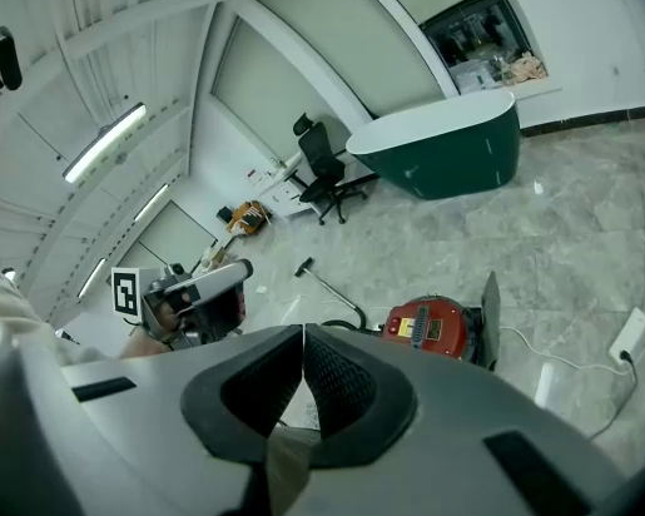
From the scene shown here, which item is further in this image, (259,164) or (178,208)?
(178,208)

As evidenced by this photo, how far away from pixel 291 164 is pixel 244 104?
1.308 m

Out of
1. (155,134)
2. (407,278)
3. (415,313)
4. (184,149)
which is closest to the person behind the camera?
(415,313)

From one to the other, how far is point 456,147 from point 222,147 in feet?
12.438

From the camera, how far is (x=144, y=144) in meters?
1.992

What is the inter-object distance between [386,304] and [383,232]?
659 mm

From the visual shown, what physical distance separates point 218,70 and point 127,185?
2.864 m

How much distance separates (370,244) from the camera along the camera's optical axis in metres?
1.593

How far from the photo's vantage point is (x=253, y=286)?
261.5cm

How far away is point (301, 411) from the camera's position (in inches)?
41.64

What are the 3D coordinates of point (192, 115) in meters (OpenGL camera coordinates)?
(-2.293, 2.515, -2.347)

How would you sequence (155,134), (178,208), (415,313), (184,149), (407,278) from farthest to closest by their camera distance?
1. (178,208)
2. (184,149)
3. (155,134)
4. (407,278)
5. (415,313)

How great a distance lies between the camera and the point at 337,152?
2.308m

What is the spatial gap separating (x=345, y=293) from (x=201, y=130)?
400.4 centimetres

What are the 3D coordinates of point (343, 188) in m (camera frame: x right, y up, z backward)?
(0.302, 0.937, -2.468)

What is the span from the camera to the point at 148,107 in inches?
57.28

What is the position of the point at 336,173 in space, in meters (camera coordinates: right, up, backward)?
(0.173, 0.964, -2.046)

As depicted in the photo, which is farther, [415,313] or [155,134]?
[155,134]

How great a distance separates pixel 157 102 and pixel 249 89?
1.388 m

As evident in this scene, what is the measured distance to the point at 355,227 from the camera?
1.895 m

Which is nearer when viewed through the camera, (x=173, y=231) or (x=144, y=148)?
(x=144, y=148)

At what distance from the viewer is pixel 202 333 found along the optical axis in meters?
0.203

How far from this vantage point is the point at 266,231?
156.61 inches
